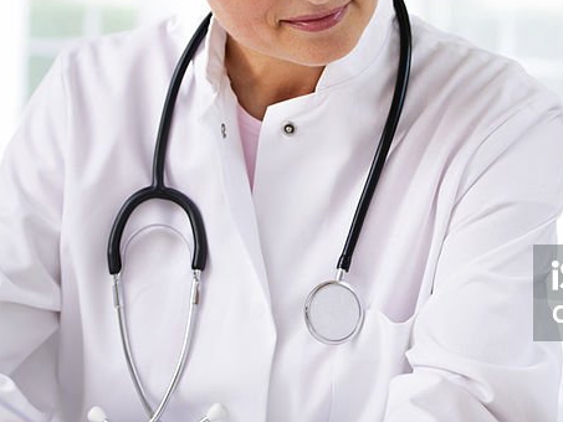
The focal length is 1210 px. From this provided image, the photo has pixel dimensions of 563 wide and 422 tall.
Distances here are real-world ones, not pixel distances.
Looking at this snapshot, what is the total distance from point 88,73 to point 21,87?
5.10ft

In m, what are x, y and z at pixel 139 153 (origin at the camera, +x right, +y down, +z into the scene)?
(-0.18, -0.07, 1.53)

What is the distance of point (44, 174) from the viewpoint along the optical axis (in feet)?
5.01

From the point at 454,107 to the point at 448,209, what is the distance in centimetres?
14

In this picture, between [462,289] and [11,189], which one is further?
[11,189]

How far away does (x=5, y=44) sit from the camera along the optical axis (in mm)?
3056

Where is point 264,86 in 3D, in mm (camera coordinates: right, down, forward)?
(-22, -159, 1545)

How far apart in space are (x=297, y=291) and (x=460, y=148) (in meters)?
0.25

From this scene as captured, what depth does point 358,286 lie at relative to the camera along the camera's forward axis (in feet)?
4.55

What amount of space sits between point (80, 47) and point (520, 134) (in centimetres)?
61

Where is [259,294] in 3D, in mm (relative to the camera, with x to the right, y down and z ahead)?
(-24, 94, 1375)

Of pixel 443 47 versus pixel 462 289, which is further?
pixel 443 47

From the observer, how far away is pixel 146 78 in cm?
158

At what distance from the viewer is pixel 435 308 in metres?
1.26

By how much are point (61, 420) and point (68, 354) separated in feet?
0.26

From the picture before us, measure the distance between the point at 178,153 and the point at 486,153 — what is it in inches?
15.0

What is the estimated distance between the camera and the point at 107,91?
1.57 m

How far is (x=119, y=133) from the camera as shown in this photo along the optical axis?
152cm

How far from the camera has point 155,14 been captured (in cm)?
296

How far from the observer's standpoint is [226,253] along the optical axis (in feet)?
4.63
